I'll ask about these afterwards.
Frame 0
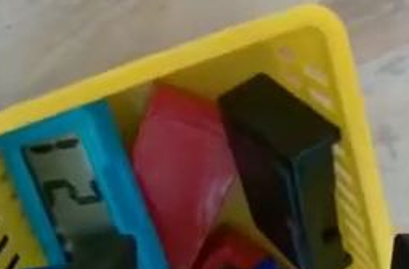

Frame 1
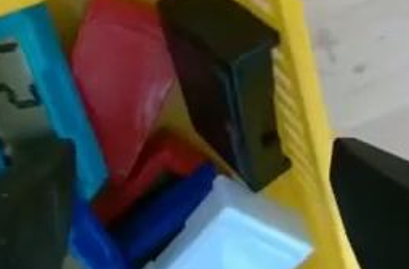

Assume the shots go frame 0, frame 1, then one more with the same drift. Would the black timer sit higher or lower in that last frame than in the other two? higher
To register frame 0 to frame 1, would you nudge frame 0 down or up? up
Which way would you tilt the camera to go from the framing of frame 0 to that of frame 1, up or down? down
